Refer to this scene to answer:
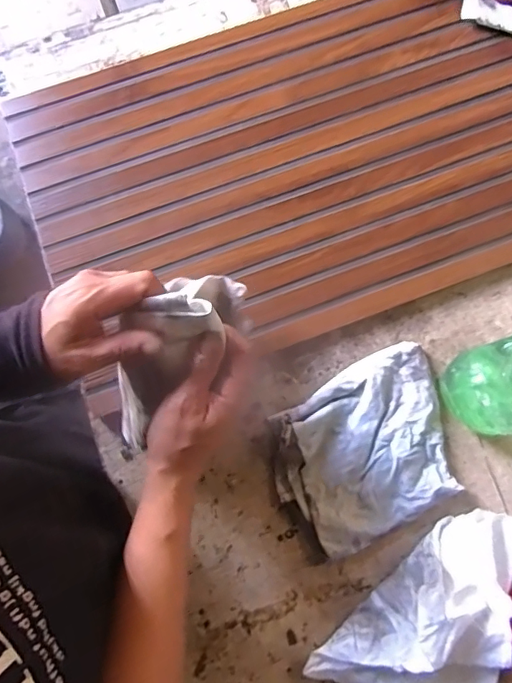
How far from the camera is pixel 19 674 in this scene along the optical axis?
0.231 metres

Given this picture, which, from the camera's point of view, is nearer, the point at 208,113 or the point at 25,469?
the point at 25,469

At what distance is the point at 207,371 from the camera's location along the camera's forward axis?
35.8 cm

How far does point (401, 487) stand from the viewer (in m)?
0.484

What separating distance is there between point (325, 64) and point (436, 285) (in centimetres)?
28.7

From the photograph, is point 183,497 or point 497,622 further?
point 497,622

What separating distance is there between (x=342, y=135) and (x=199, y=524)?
17.17 inches

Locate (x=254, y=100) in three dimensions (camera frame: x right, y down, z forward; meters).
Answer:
(0.000, -0.276, 0.537)

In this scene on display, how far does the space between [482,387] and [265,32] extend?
0.460m

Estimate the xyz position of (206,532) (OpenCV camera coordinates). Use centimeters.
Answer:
(-4.6, 18.3, 49.6)

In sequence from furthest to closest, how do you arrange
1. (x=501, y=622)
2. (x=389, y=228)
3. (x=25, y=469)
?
(x=389, y=228) > (x=501, y=622) > (x=25, y=469)

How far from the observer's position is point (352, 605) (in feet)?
1.579

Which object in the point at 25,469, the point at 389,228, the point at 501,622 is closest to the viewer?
the point at 25,469

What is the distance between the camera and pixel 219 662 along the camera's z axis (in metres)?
0.484

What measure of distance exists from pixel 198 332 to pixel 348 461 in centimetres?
22.1

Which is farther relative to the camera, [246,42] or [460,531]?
[246,42]

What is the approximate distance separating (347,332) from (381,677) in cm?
31.8

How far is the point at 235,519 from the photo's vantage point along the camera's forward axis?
19.54 inches

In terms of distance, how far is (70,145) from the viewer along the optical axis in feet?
1.767

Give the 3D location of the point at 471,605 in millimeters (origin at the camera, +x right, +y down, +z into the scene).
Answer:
(187, 224, 433)

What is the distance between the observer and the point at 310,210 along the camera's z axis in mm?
518

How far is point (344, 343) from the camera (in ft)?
1.680
